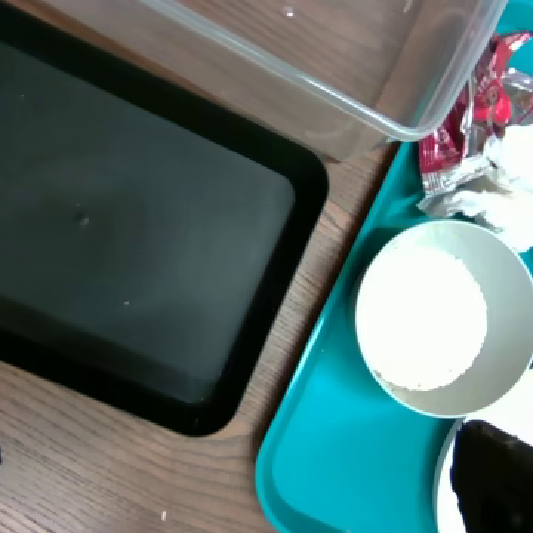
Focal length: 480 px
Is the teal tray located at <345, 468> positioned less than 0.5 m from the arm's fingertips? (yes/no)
yes
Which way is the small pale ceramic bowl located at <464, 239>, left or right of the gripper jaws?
Going by the photo, right.
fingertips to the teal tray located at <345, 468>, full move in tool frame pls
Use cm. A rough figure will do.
It's 8 cm right, 20 cm down and 16 cm forward in the gripper's frame.
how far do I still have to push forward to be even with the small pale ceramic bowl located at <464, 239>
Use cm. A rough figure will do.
It's 22 cm.
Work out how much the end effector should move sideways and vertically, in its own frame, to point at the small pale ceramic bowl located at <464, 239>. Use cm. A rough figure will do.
You'd move 15 cm right and 5 cm down.
